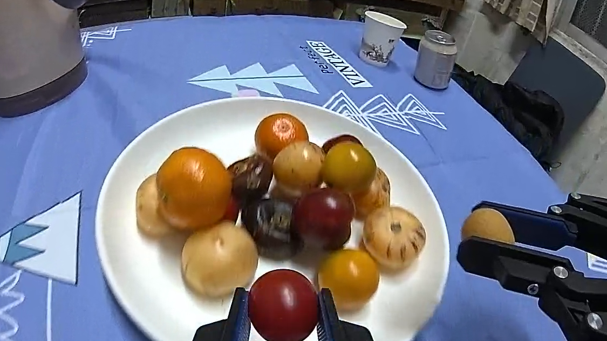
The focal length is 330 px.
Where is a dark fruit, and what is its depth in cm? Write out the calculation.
Position in the image: (322, 215)
Edge pixels: (317, 248), (327, 187)
Size in the image = √((327 − 317)² + (248 − 187)²) = 62 px
True size ≈ 3.8 cm
Depth = focal length × true size ÷ size in the image = 330 × 3.8 ÷ 62 = 20.2 cm
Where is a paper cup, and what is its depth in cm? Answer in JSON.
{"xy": [382, 30], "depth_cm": 45.9}
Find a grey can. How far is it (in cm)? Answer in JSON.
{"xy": [436, 52], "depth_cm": 43.9}
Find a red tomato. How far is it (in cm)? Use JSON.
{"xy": [283, 300], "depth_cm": 10.9}
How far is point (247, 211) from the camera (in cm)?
22.6
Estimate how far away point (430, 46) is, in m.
0.44
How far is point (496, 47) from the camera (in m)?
1.26
